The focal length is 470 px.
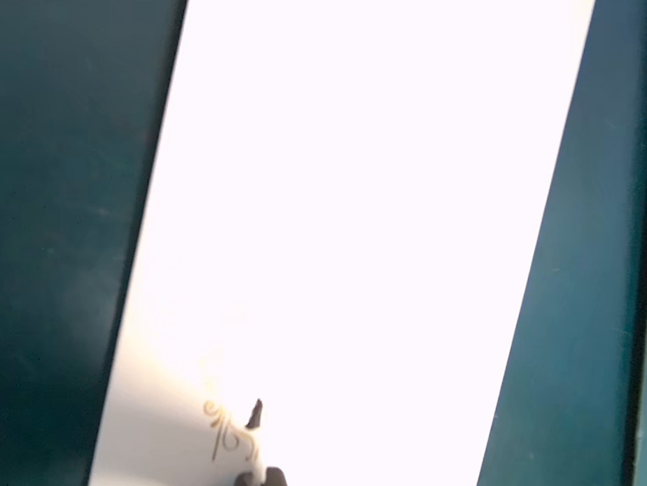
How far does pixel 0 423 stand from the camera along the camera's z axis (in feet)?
0.239

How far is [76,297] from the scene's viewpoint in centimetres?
7.6

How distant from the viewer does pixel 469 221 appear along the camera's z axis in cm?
13.0

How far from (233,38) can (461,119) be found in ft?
0.211

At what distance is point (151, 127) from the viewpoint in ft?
0.255

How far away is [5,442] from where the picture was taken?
7.4 centimetres

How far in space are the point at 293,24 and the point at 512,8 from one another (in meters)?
0.068

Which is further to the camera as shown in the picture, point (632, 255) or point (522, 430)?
point (632, 255)

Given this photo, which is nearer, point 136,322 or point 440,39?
point 136,322

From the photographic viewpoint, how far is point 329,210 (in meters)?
0.103

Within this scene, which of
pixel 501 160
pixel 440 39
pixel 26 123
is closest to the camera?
pixel 26 123

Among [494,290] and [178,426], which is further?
[494,290]

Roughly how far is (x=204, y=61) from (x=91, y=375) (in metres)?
0.056

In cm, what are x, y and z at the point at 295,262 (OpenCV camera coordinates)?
(-0.7, 0.4, 10.0)

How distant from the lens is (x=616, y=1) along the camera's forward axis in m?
0.153

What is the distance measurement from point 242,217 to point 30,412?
0.048 metres

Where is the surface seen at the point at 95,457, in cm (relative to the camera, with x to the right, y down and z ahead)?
(-4.1, 3.6, 8.2)

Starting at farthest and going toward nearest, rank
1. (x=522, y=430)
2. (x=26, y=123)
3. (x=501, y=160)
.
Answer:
1. (x=522, y=430)
2. (x=501, y=160)
3. (x=26, y=123)

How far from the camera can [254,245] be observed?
9.3 centimetres

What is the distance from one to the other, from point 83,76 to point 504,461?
0.510 feet

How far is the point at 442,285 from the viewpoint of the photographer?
12.9 cm

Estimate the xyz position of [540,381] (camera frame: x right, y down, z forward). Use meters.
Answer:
(0.066, 0.040, 0.163)

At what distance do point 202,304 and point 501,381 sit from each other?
101mm
